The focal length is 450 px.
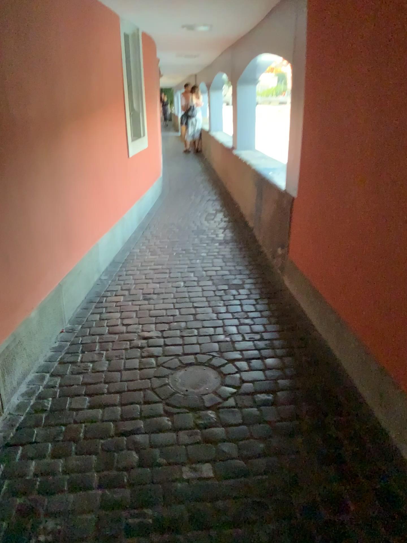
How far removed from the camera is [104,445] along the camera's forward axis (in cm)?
181

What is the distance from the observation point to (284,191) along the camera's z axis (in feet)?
12.2

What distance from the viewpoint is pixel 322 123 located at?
2.52 metres

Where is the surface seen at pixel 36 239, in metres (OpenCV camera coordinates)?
(-0.86, -0.13, 2.32)

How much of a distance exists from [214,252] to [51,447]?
7.96 ft

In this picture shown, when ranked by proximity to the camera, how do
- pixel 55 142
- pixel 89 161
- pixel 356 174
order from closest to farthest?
pixel 356 174 < pixel 55 142 < pixel 89 161

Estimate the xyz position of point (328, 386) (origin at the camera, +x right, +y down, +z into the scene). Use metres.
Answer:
(0.60, 0.57, 2.14)

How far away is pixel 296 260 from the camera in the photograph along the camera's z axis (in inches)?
122

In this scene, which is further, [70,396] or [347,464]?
[70,396]

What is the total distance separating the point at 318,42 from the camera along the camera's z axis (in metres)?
2.53

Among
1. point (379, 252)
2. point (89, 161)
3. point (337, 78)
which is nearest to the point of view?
point (379, 252)

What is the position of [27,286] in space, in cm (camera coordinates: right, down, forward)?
(-86, 10, 222)

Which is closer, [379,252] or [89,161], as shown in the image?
[379,252]

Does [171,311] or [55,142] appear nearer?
[55,142]

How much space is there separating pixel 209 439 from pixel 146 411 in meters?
0.33

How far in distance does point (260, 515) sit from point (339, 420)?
60cm

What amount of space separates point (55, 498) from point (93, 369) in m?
0.79

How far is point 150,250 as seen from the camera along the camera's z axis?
4035 millimetres

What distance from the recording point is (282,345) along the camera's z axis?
2486mm

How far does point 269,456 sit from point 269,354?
0.72 m

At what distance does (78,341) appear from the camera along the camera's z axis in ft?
8.43

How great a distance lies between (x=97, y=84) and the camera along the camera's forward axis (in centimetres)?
342

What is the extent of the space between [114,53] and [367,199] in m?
2.90
